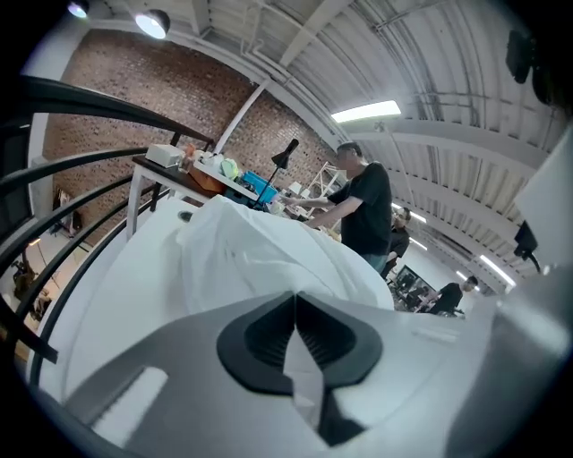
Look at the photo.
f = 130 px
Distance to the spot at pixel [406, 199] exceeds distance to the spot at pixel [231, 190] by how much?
10.1 ft

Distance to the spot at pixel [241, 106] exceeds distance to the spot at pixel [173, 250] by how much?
5.7 ft

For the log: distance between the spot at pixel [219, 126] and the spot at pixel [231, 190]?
7.8 ft

